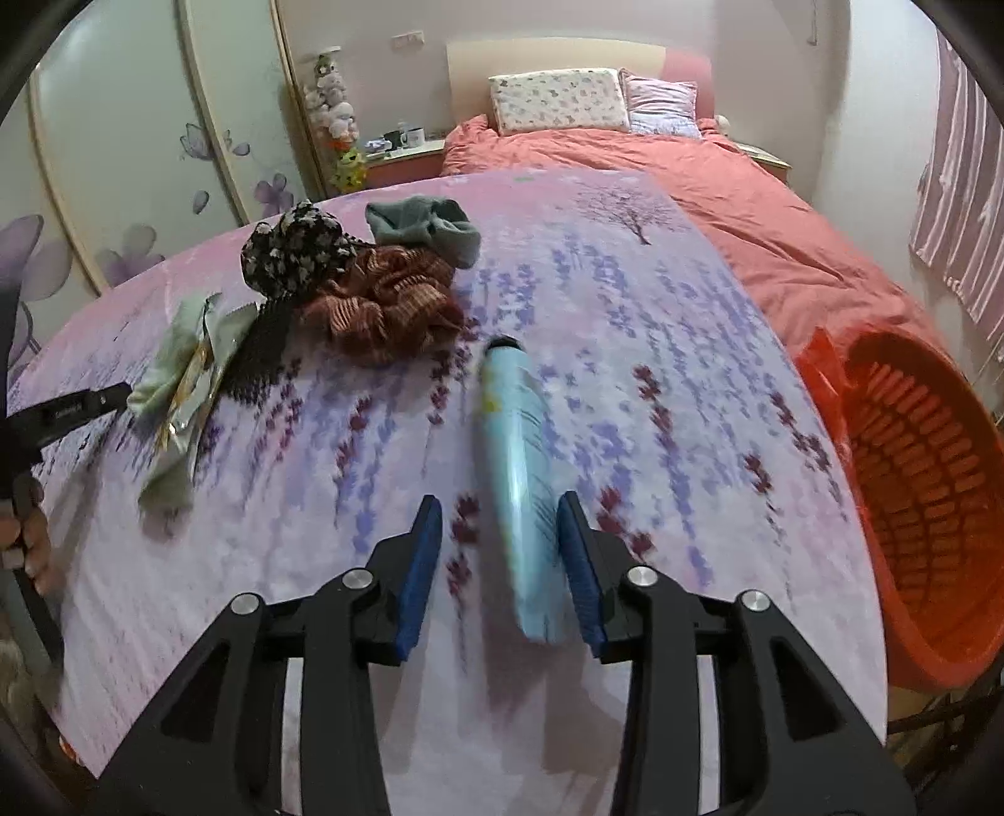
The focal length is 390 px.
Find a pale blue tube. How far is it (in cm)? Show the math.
Position in the image: (514, 409)
Edges: (491, 493), (551, 486)
Apparent span = √((551 − 491)² + (493 − 486)²) = 60 px
Actual span ≈ 1.8 cm
Depth = focal length × actual span / apparent span = 390 × 1.8 / 60 = 11.7 cm
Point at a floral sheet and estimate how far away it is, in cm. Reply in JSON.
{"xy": [688, 437], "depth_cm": 14.2}
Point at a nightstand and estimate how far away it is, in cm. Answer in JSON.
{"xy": [775, 166], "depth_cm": 151.1}
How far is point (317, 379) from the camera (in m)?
0.181
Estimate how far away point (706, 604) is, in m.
0.066
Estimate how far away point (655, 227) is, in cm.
26.1
